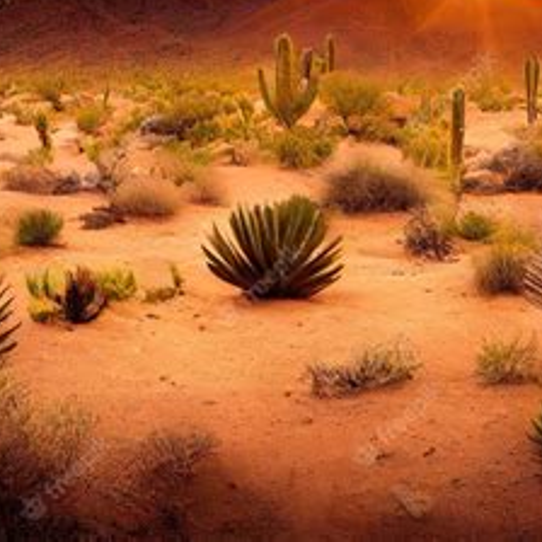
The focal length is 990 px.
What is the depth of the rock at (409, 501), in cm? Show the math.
Edges: (391, 489), (431, 511)
Real size ≈ 22.0 cm
Size in the image = sqrt((431 - 391)^2 + (511 - 489)^2) = 46 px
Distance = focal length * real size / size in the image = 990 * 22.0 / 46 = 473.5 cm
